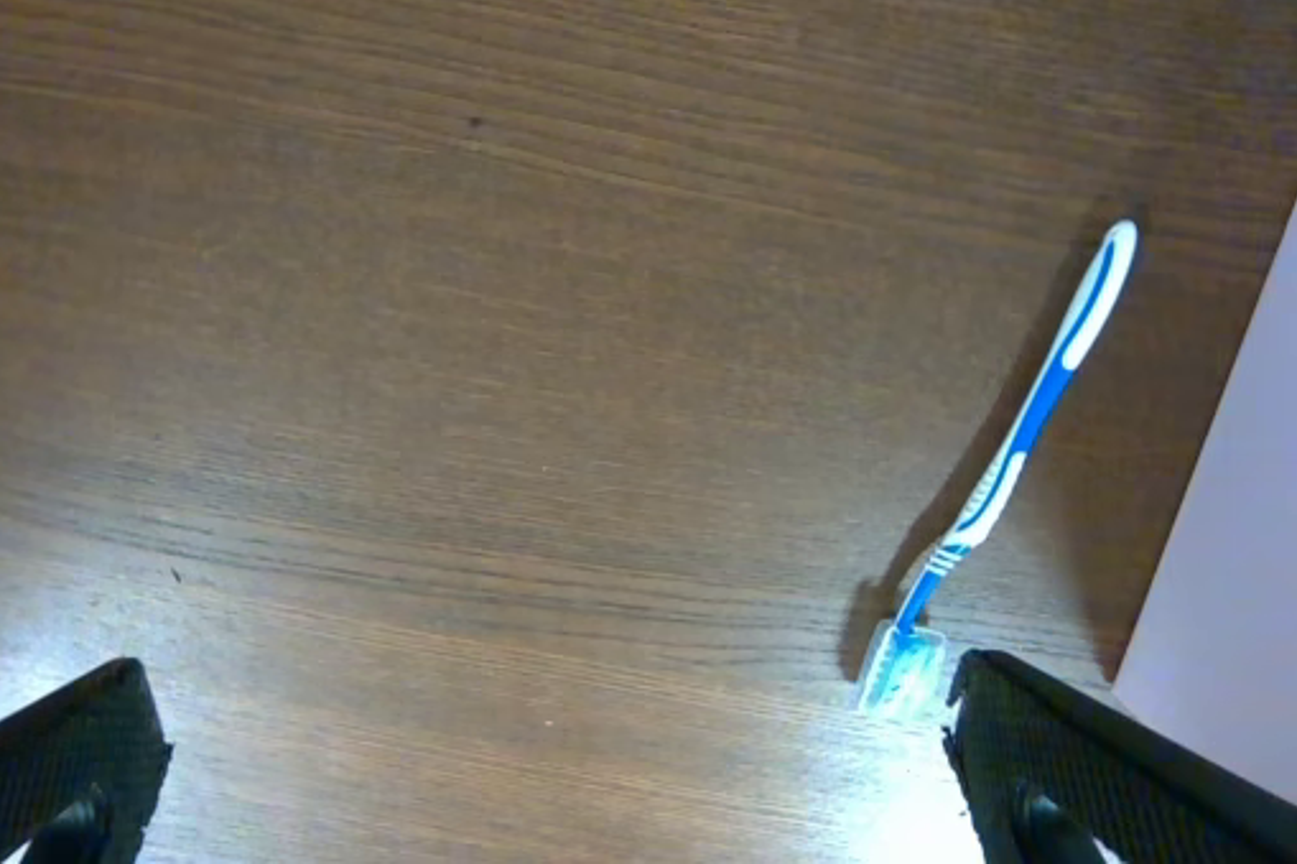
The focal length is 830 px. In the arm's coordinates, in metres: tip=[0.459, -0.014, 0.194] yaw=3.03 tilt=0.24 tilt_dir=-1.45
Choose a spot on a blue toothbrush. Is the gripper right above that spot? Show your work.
Blue toothbrush: at (905, 658)
Spot straight below the gripper: (596, 377)
Gap right in the image ≈ 0.116 m
Gap up in the image ≈ -0.100 m
Image right, in the arm's axes = (cos(yaw), sin(yaw)) = (cos(3.03), sin(3.03)) = (-0.994, 0.111)
Image up, in the arm's axes = (-sin(yaw), cos(yaw)) = (-0.111, -0.994)
Move = gap right × image right + gap up × image up = 0.116 × (-0.994, 0.111) + (-0.100) × (-0.111, -0.994) = (-0.104, 0.112) m
Target = tip + move = (0.459, -0.014) + (-0.104, 0.112) = (0.355, 0.098) m
Length of the move = √((-0.104)² + 0.112²) = 0.153 m
Lined up (within 0.02 m)? 0.153 ≥ 0.02, so no
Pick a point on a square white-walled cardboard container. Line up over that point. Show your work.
Square white-walled cardboard container: at (1252, 661)
Spot straight below the gripper: (596, 377)
Gap right in the image ≈ 0.195 m
Gap up in the image ≈ -0.069 m
Image right, in the arm's axes = (cos(yaw), sin(yaw)) = (cos(3.03), sin(3.03)) = (-0.994, 0.111)
Image up, in the arm's axes = (-sin(yaw), cos(yaw)) = (-0.111, -0.994)
Move = gap right × image right + gap up × image up = 0.195 × (-0.994, 0.111) + (-0.069) × (-0.111, -0.994) = (-0.186, 0.090) m
Target = tip + move = (0.459, -0.014) + (-0.186, 0.090) = (0.273, 0.076) m
Length of the move = √((-0.186)² + 0.090²) = 0.207 m
Lined up before moving (within 0.02 m)? 0.207 ≥ 0.02, so no
